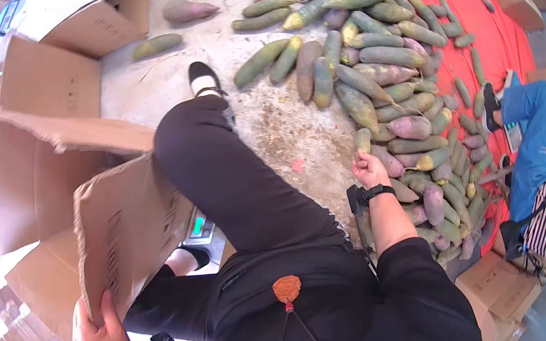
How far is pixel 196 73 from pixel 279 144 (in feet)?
1.148

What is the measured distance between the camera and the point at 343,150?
72.0cm

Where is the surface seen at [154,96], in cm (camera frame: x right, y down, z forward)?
(-40.7, -26.1, 68.1)

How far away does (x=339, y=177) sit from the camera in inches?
28.75

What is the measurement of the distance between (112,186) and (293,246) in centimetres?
28.8

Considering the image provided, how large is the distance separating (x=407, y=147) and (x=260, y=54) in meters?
0.535

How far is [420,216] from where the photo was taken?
64.1 centimetres

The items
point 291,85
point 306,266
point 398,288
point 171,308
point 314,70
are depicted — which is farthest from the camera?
point 291,85

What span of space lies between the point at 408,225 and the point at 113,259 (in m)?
0.460

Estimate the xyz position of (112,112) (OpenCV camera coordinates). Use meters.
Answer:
(-0.596, -0.224, 0.675)

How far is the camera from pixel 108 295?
7.37 inches

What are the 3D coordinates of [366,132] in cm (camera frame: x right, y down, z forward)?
(26.8, -10.8, 60.7)

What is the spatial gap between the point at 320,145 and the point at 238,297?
1.750 feet

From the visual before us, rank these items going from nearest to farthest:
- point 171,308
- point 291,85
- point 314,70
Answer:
1. point 171,308
2. point 314,70
3. point 291,85

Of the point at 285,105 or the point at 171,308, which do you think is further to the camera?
the point at 285,105

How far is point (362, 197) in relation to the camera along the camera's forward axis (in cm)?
46.6

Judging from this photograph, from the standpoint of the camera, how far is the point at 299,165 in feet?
2.362

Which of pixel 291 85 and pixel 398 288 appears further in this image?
pixel 291 85

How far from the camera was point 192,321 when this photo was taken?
38.3 cm

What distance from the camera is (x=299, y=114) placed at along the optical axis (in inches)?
27.50

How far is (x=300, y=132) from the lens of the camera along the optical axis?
27.79 inches

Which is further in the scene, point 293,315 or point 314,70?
point 314,70

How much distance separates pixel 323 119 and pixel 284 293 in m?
0.575
